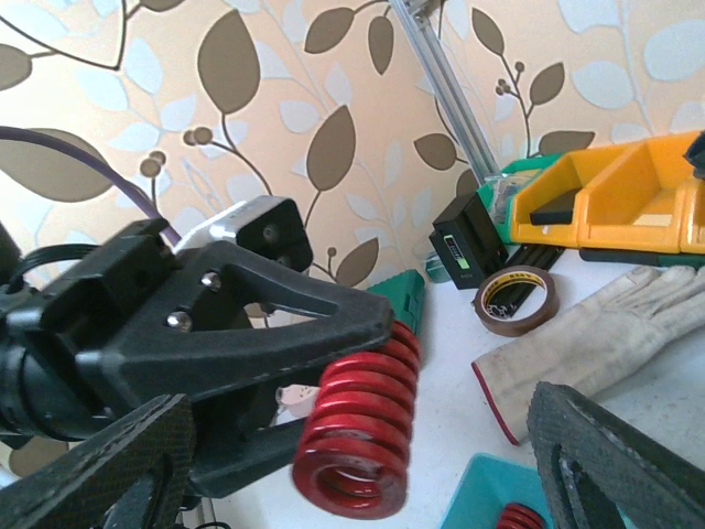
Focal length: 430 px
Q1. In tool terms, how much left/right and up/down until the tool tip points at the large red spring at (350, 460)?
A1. 0.0 in left, then 0.6 in down.

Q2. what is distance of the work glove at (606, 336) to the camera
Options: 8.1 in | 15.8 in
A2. 15.8 in

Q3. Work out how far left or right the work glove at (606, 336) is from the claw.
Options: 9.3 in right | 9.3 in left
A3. 9.3 in right

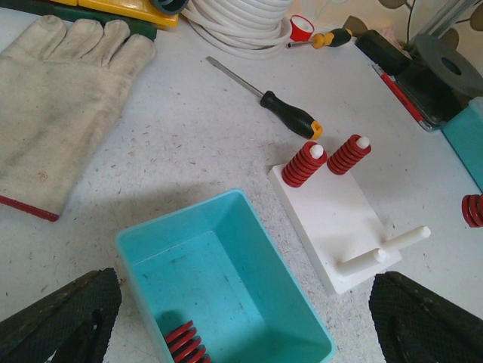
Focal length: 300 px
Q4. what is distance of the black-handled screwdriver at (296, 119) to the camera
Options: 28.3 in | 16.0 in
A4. 16.0 in

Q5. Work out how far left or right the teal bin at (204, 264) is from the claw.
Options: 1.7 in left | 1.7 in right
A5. 1.7 in left

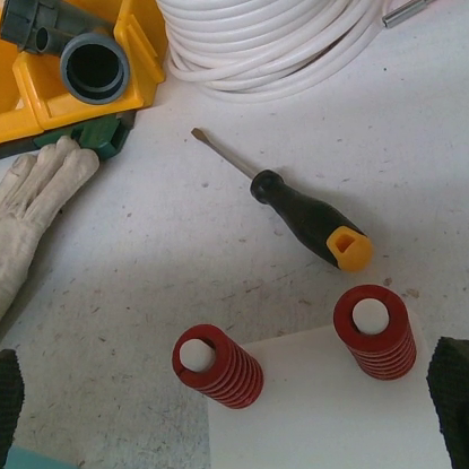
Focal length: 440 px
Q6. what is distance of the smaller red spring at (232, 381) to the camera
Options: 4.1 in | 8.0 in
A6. 8.0 in

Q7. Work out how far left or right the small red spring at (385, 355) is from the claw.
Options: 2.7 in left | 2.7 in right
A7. 2.7 in right

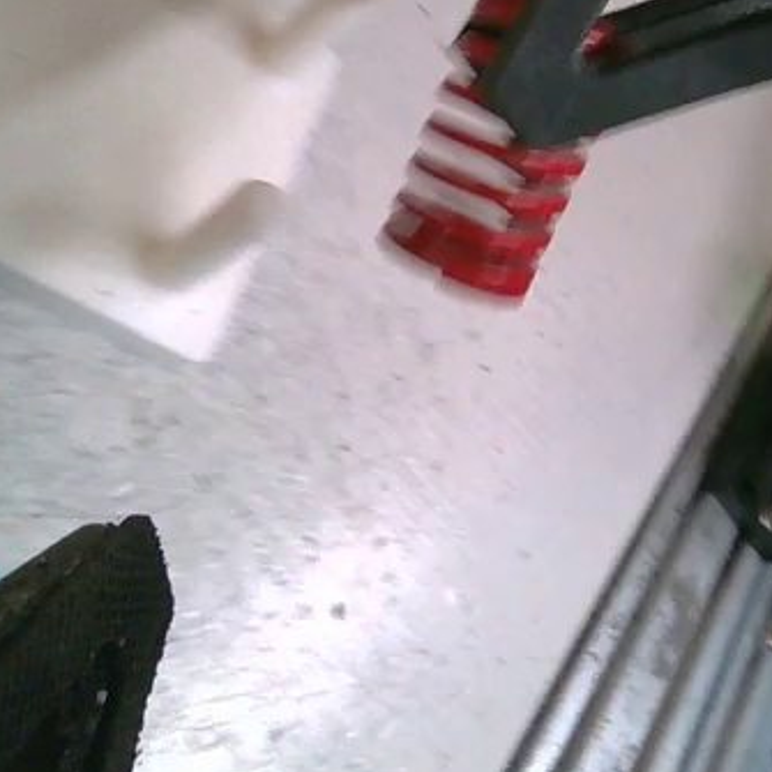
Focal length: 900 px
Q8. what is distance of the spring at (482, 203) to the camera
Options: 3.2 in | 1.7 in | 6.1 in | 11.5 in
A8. 6.1 in

